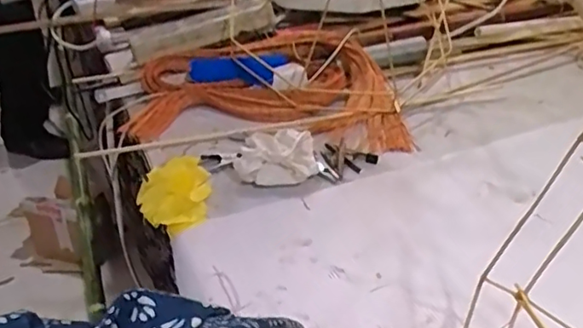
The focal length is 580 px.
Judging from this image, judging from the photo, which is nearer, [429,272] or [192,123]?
[429,272]

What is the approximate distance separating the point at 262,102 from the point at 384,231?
0.973ft

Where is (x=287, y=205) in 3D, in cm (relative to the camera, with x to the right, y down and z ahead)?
(-0.4, 4.7, 65.5)

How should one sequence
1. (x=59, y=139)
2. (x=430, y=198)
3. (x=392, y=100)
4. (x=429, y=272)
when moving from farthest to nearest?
1. (x=59, y=139)
2. (x=392, y=100)
3. (x=430, y=198)
4. (x=429, y=272)

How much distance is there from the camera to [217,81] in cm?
85.6

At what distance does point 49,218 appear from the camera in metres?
1.665

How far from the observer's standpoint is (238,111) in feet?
2.697

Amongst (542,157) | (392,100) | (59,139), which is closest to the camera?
(542,157)

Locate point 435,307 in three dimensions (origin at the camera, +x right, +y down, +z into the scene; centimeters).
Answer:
(13.1, 13.1, 52.9)

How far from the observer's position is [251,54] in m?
0.899

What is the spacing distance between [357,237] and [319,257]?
51 mm

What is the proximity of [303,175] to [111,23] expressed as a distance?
2.146 feet

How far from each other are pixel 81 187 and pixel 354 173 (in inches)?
46.92

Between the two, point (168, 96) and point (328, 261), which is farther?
point (168, 96)

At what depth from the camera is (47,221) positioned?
5.481 ft

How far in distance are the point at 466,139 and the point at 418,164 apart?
0.093 m

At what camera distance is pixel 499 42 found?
1007mm

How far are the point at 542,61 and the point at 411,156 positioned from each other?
37.3cm

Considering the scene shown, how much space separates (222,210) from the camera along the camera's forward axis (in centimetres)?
64.9

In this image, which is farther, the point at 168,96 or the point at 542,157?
the point at 168,96

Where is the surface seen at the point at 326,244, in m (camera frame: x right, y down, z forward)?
(0.037, 0.083, 0.600)

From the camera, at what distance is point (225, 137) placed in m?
0.779

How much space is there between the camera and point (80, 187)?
1678 mm
